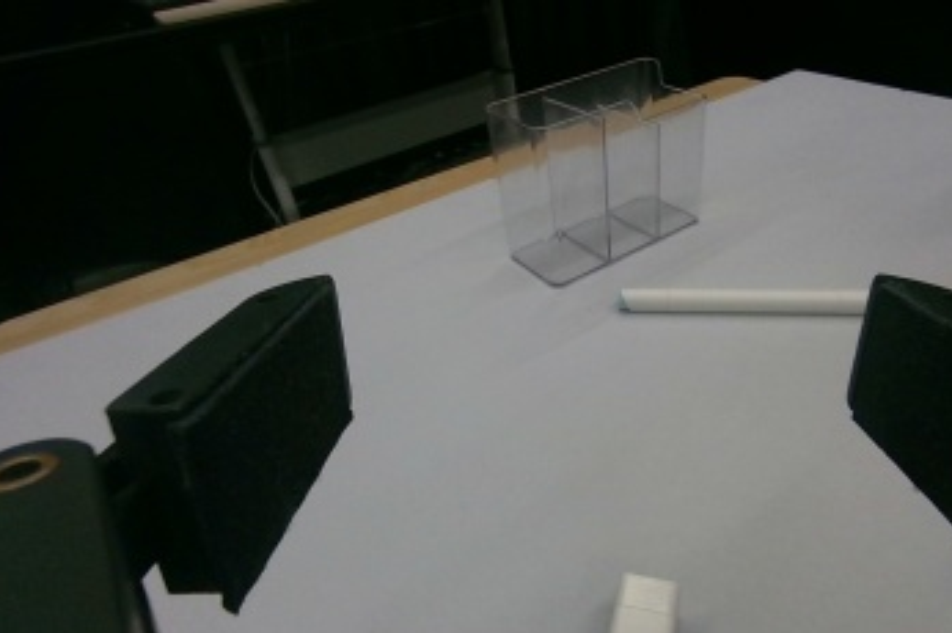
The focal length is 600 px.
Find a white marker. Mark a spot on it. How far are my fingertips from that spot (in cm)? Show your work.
Where the fingertips would meet: at (611, 341), depth ≈ 11.2 cm
White marker: at (645, 606), depth ≈ 18.8 cm
Ahead = object depth - fingertip depth = 18.8 - 11.2 = 7.6 cm
Right of the fingertips ≈ 1.7 cm
Down from the fingertips ≈ 8.5 cm
Straight-line distance = sqrt(ahead^2 + right^2 + down^2) = sqrt(7.6^2 + 1.7^2 + 8.5^2) = 11.5 cm
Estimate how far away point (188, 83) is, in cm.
155.8
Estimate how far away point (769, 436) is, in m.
0.263
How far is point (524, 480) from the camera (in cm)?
25.8
